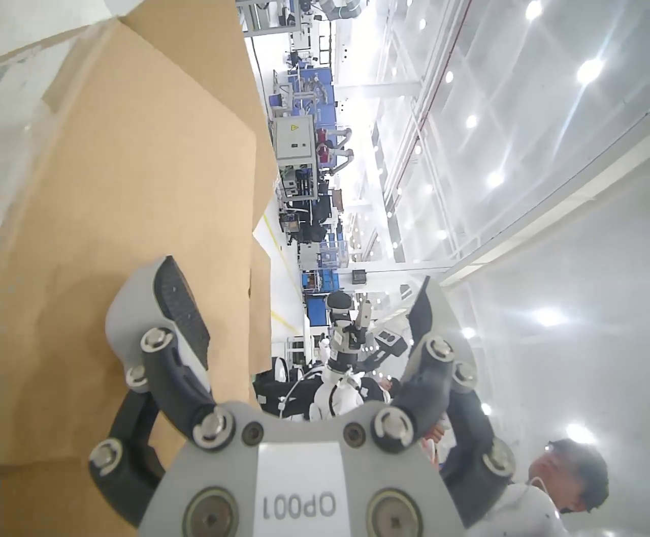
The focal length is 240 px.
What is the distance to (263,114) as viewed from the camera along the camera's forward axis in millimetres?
322

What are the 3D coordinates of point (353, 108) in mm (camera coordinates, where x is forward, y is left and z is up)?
(6178, -1167, 4041)

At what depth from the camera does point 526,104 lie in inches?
123.24

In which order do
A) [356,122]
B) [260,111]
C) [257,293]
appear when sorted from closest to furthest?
[260,111] → [257,293] → [356,122]

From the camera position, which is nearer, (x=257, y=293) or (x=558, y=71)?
(x=257, y=293)

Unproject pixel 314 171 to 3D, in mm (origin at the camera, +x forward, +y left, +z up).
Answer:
(4373, -104, 1688)

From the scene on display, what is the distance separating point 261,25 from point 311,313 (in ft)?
19.876

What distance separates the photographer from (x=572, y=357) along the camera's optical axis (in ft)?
9.019

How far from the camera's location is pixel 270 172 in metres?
0.403

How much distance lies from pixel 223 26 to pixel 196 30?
0.039 m

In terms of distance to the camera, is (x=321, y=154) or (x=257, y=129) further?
(x=321, y=154)

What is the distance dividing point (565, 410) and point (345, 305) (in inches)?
170.23

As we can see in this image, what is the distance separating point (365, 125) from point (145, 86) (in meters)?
7.281

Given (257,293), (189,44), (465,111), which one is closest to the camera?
(189,44)

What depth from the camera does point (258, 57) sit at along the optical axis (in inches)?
148.59

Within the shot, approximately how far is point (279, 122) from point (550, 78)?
4022 millimetres

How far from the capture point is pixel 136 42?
0.143 m

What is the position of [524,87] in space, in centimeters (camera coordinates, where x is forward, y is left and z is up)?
(312.2, -304.9, 249.3)

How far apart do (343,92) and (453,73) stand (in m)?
2.424

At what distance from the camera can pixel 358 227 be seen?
6.928 metres

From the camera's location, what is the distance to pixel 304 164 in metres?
4.373

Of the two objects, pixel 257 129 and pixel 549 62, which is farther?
pixel 549 62

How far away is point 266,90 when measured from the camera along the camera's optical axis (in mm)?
4329
